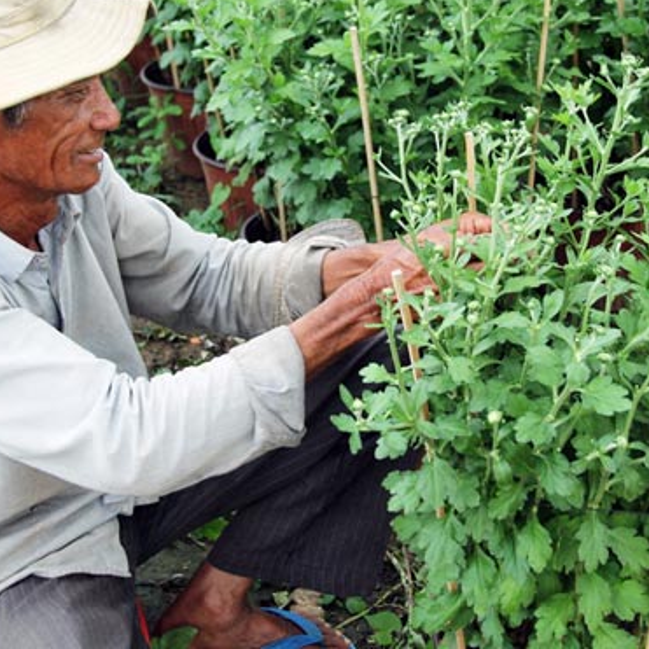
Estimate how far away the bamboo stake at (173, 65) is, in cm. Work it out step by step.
Edge pixels: (167, 33), (178, 89)
True span ≈ 24.7 cm
Span in the image = √((178 - 167)² + (89 - 33)²) = 57 px
Focal length ≈ 1270 px
Distance = focal length × true span / span in the image = 1270 × 24.7 / 57 = 550.3 cm
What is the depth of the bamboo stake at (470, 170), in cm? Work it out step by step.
Edge pixels: (469, 131), (473, 211)
True span ≈ 15.6 cm
Span in the image = √((473 - 469)² + (211 - 131)²) = 80 px
Distance = focal length × true span / span in the image = 1270 × 15.6 / 80 = 247.7 cm
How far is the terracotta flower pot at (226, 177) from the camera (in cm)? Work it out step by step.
Edge pixels: (201, 132), (248, 219)
True span ≈ 38.4 cm
Span in the image = √((248 - 201)² + (219 - 132)²) = 99 px
Distance = focal length × true span / span in the image = 1270 × 38.4 / 99 = 492.6 cm
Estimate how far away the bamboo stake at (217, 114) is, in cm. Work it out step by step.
Edge pixels: (205, 60), (223, 137)
True span ≈ 29.1 cm
Span in the image = √((223 - 205)² + (137 - 60)²) = 79 px
Distance = focal length × true span / span in the image = 1270 × 29.1 / 79 = 467.8 cm
